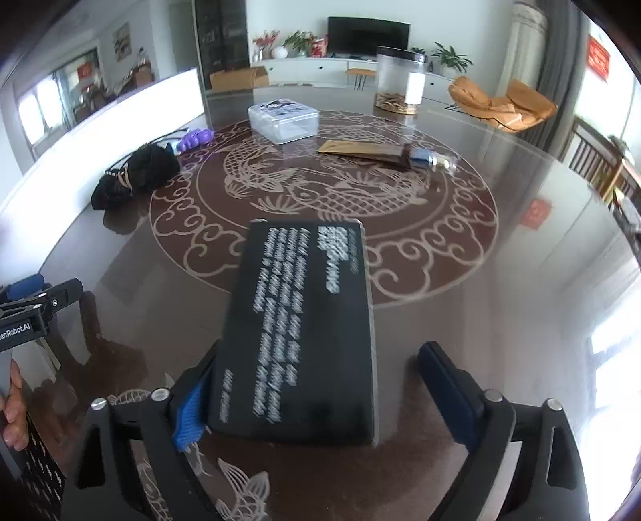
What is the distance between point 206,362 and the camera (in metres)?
0.088

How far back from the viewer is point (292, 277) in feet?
0.331

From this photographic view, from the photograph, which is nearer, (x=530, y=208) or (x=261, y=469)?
(x=261, y=469)

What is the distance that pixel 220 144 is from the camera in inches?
9.98

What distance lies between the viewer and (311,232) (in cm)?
11.6

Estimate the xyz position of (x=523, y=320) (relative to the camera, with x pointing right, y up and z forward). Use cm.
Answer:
(13.2, -3.1, 12.4)

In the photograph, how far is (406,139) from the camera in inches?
10.33

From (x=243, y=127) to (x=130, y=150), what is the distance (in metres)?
0.179

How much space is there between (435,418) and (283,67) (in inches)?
124.13

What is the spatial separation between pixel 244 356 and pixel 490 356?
12.8 centimetres

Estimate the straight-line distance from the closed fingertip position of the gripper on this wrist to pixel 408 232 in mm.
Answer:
95

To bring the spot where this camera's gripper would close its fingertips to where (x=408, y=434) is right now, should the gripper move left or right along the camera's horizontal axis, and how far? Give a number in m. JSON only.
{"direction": "right", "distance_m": 0.037}

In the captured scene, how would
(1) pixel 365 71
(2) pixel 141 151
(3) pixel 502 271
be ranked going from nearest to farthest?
1. (3) pixel 502 271
2. (2) pixel 141 151
3. (1) pixel 365 71

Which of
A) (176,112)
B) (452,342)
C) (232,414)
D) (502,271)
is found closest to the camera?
(232,414)

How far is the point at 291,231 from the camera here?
0.380 feet

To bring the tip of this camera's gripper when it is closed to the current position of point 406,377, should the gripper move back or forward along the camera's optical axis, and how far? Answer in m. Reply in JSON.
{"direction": "back", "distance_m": 0.020}

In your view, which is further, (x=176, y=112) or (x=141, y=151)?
(x=176, y=112)

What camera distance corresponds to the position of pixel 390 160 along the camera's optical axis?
0.213m

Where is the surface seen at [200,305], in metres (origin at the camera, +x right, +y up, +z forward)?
(-0.072, -0.018, 0.130)

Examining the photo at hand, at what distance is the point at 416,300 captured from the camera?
0.134m

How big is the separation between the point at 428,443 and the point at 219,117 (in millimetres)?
473

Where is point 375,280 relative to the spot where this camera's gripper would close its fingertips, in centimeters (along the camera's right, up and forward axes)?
(2.8, 3.3, 1.3)

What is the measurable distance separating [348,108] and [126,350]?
41.1 cm

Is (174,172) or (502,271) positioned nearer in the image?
(502,271)

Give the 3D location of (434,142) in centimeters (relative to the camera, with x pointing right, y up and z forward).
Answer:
(14.3, 17.2, 26.6)

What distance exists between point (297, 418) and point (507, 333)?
133 mm

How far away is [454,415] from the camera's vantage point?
0.226 ft
